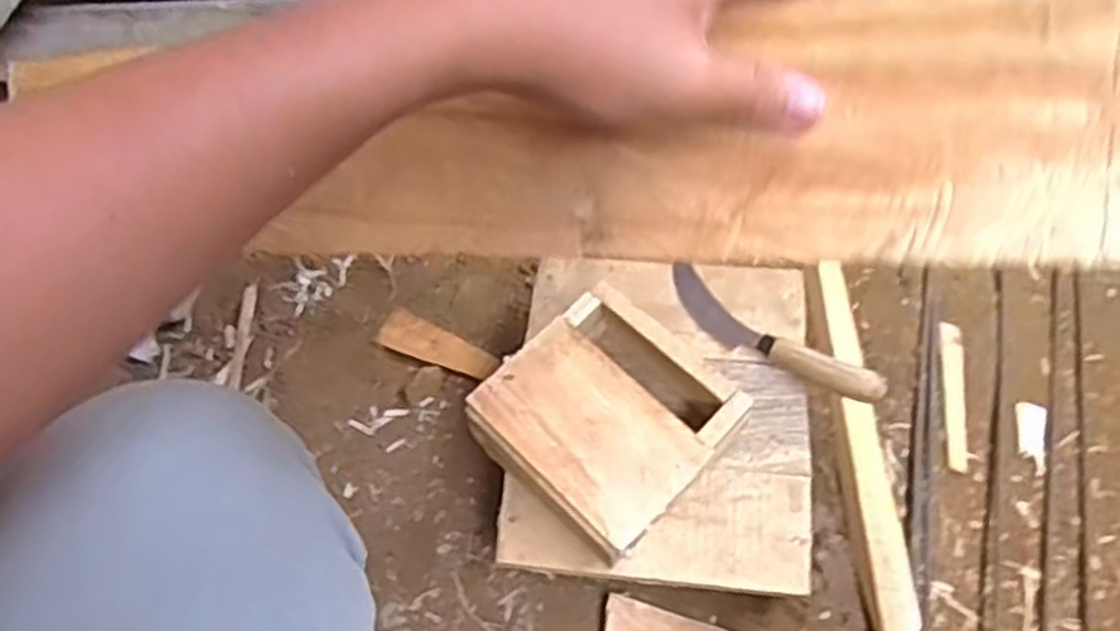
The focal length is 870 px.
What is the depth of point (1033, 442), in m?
0.868
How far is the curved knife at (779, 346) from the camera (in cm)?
70.8
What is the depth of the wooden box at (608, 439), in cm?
65.2
